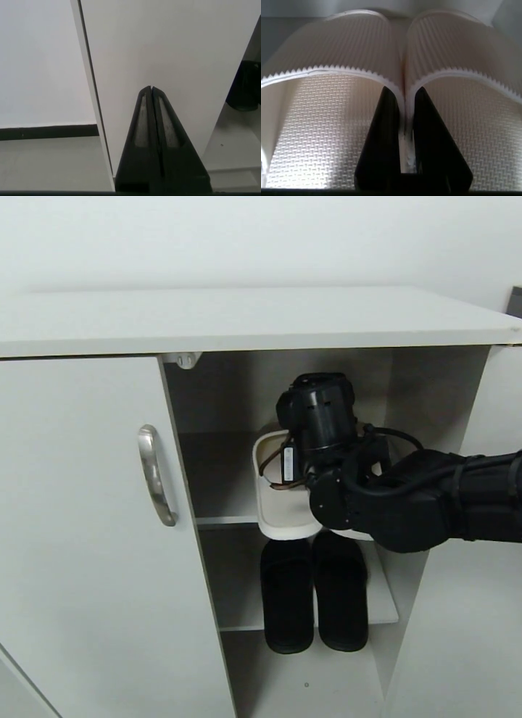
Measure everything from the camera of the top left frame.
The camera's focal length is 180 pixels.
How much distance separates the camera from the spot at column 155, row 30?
20.1 centimeters or so.
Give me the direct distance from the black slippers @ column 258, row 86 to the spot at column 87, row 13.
Around 37.9 centimeters.
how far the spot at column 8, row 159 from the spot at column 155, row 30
About 66.4 centimeters apart.
